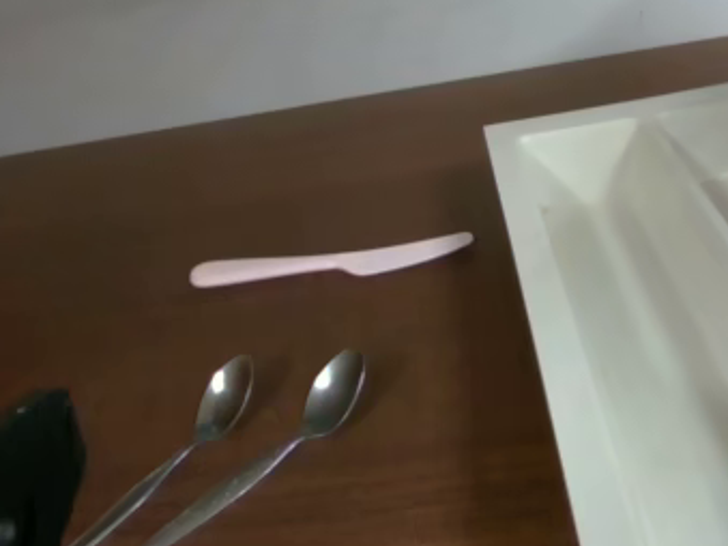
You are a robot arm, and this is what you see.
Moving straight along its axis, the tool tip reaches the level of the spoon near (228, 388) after 7.2 in.
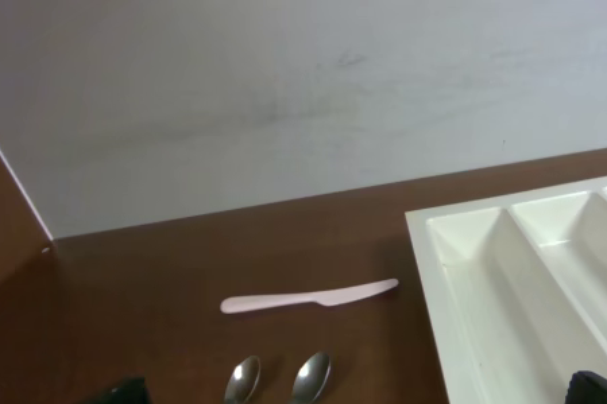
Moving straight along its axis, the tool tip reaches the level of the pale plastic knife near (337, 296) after 10.9 in.
